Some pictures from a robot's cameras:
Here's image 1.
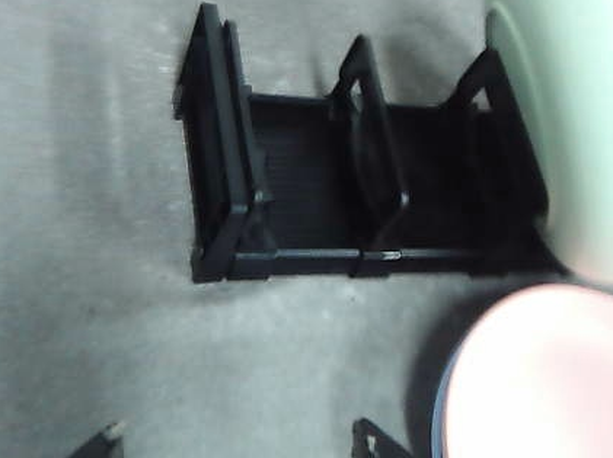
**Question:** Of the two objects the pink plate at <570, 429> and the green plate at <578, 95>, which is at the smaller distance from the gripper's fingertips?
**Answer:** the green plate

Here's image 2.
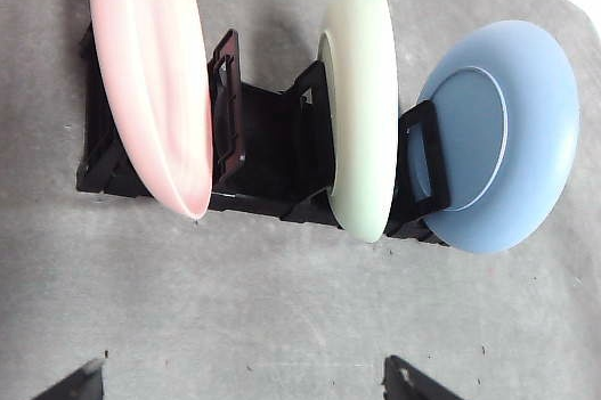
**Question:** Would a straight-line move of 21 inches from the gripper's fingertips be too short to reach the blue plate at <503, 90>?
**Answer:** no

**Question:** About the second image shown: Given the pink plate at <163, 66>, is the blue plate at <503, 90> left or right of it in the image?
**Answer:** right

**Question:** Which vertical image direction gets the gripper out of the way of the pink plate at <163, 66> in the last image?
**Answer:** down

